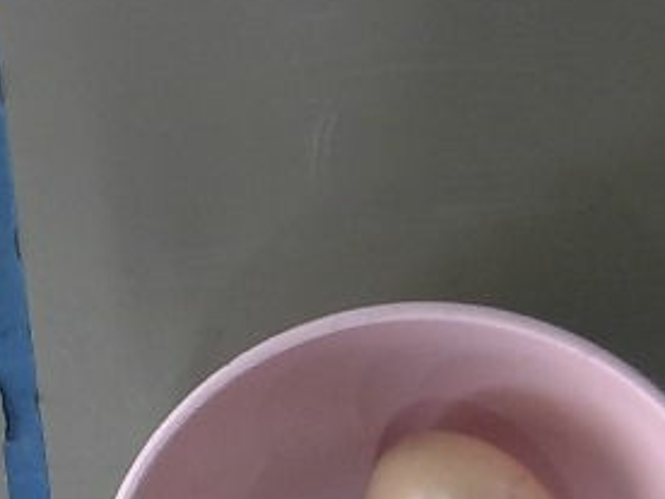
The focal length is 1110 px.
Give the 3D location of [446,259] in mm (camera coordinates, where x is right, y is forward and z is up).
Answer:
(27, 273, -2)

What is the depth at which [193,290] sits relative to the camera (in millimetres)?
270

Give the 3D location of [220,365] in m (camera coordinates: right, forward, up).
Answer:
(-0.027, 0.271, -0.028)

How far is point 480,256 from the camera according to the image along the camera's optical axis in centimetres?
27.3

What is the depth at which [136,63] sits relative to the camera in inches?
10.51

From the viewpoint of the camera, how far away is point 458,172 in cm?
27.1

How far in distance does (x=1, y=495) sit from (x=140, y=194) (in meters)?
0.082

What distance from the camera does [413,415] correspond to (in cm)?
26.4

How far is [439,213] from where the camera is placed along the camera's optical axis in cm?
27.2

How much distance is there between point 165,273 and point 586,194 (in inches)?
4.05

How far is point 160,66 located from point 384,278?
0.245 ft

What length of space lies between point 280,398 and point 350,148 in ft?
0.215

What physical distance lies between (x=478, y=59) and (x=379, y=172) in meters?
0.036

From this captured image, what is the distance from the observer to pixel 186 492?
9.33 inches

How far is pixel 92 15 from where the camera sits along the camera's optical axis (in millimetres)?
266

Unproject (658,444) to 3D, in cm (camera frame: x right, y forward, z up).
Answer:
(6.5, 23.3, -3.9)

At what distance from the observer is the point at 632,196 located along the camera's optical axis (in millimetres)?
274

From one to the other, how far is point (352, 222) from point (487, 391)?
0.051m
